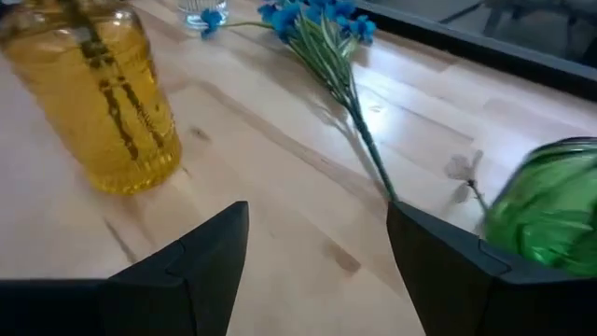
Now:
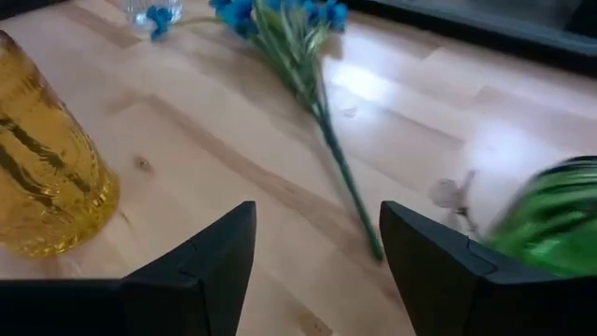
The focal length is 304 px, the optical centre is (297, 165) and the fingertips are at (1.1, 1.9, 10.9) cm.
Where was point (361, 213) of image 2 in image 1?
[386, 183]
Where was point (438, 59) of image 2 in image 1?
[453, 73]
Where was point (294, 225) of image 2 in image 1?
[328, 187]
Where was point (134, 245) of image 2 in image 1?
[196, 194]
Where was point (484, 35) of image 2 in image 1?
[493, 57]
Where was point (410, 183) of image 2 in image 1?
[427, 165]
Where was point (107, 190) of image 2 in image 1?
[175, 149]
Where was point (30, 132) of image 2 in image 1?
[135, 90]
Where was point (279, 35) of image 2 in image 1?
[318, 41]
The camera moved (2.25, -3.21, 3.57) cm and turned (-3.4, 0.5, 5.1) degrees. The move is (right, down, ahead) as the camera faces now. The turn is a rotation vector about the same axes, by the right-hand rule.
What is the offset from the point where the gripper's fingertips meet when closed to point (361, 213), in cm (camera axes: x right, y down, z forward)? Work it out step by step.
In image 1: (386, 183)
Lens distortion: small
Corrected for the turn = (386, 183) rotated by (3.4, -0.5, -5.1) degrees = (383, 157)
Shift in y = 157 - 213 = -56 px
Pixels from centre = 157 - 165 = -8 px
Depth = (focal length × move down - pixels from centre × move ahead) / shift = (304 × (-3.21) - (-8) × 3.57) / (-56) = (-975.84 - (-28.56)) / (-56) = -947.28 / (-56) = 16.9 cm
Right of the camera = (x - centre x) × depth / focal length = (361 - 297) × 16.9 / 304 = 3.6 cm
Down from the camera = (y - centre y) × depth / focal length = (213 - 165) × 16.9 / 304 = 2.7 cm
From the fingertips = (right, down, depth) - fingertips = (3.6, 2.7, 16.9) - (1.1, 1.9, 10.9) = (2.5, 0.8, 6.0) cm
Would closing now pinch that exact spot? no
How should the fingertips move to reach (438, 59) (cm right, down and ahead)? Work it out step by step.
In image 1: (453, 73)
Lens distortion: small
Corrected for the turn = (453, 73) rotated by (3.4, -0.5, -5.1) degrees = (443, 40)
Shift in y = 40 - 59 = -19 px
Pixels from centre = 40 - 165 = -125 px
Depth = (focal length × move down - pixels from centre × move ahead) / shift = (304 × (-3.21) - (-125) × 3.57) / (-19) = (-975.84 - (-446.25)) / (-19) = -529.59 / (-19) = 27.9 cm
Right of the camera ≈ 13.2 cm
Down from the camera ≈ -9.8 cm
From the fingertips = (right, down, depth) - fingertips = (13.2, -9.8, 27.9) - (1.1, 1.9, 10.9) = (12.1, -11.7, 17.0) cm
Would closing now pinch that exact spot? no
